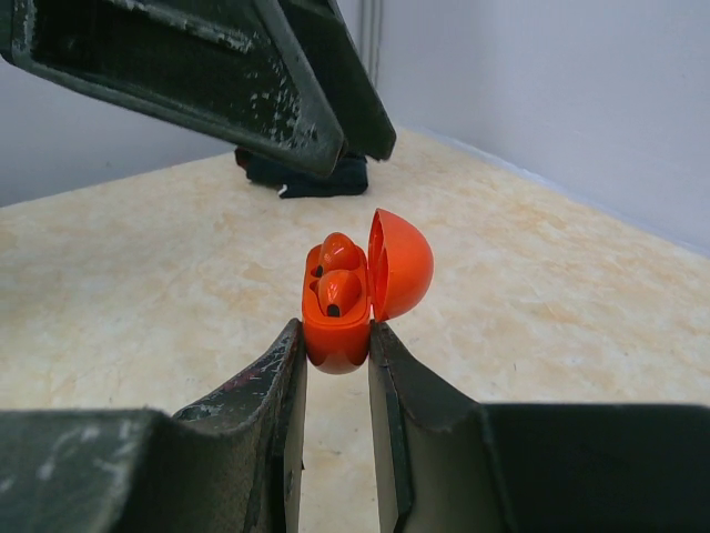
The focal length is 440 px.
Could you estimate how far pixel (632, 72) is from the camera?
53.7 cm

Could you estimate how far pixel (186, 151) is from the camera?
75.2 cm

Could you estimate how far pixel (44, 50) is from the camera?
10.5 cm

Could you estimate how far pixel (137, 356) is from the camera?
37.6 cm

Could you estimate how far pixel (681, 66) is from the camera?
49.6 cm

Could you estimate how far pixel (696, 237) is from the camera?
54.2 cm

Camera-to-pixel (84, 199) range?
59.5 cm

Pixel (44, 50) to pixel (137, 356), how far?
32.1 cm

